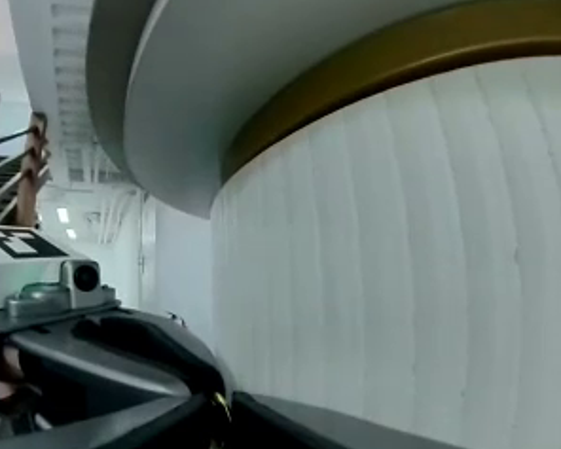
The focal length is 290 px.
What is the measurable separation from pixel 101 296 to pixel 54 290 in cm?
3.6

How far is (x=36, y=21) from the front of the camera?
4.152 feet

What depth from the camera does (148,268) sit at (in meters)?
2.807

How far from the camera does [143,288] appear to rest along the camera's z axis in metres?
3.019

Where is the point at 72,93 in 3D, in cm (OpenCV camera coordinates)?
(-188.1, -131.4, 218.2)

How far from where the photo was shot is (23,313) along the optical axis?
0.121 m

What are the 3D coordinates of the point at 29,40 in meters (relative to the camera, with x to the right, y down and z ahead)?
(-1.628, -1.358, 1.359)

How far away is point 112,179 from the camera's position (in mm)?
3644

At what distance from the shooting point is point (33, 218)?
1.934m

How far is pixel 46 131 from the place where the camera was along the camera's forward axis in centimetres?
231.9

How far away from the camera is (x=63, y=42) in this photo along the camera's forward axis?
164.6 cm

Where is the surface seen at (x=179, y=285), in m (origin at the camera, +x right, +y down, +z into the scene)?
(-0.689, 0.413, 1.845)

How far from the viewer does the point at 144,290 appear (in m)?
2.901
